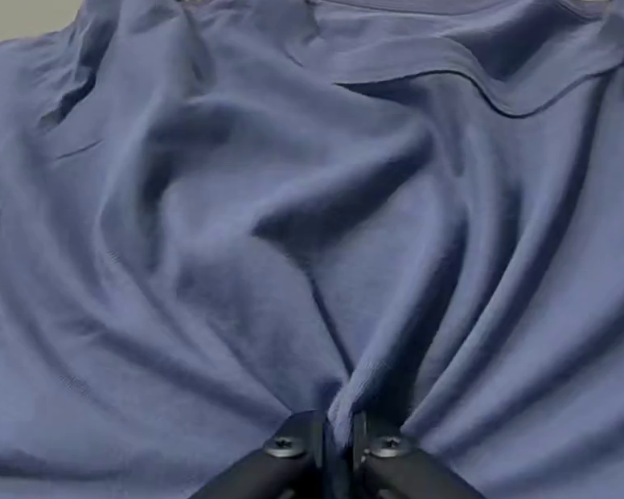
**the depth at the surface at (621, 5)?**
15.5 cm

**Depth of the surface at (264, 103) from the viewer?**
16.2 cm

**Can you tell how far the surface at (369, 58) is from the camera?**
16.4 cm

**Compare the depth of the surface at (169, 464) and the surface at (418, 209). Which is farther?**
The surface at (418, 209)

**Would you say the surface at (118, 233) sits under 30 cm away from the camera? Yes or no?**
Yes

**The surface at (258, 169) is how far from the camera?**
15.1 cm

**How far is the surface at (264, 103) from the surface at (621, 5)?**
16.7 cm

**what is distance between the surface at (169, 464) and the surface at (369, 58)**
15.2 cm

